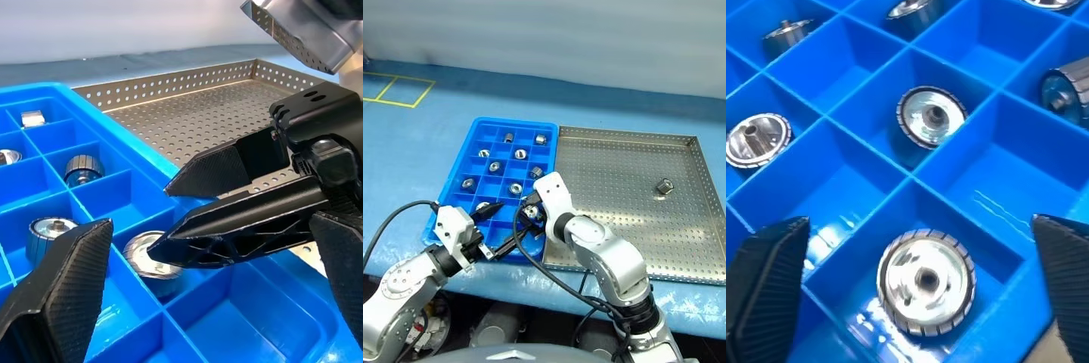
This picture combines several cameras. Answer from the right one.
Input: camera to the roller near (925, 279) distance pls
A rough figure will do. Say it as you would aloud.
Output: Six inches.
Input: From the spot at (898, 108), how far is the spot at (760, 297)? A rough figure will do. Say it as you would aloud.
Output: Five inches.
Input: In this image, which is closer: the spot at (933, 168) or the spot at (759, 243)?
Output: The spot at (759, 243).
